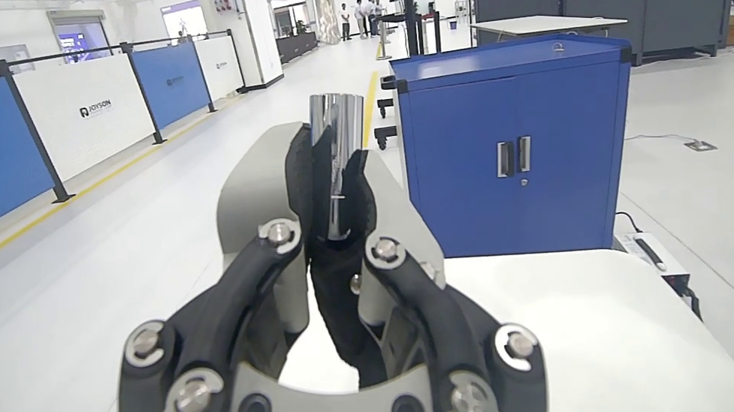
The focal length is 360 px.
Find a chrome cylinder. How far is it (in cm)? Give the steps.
Pixel: (334, 115)
Edges: (336, 94), (336, 240)
Size in the image = 240 − 94 = 146 px
Physical size ≈ 4.8 cm
Distance from the camera = focal length × physical size ÷ size in the image = 360 × 4.8 ÷ 146 = 11.8 cm
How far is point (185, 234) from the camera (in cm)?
207.3
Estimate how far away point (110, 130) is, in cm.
351.7
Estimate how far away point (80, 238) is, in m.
2.280
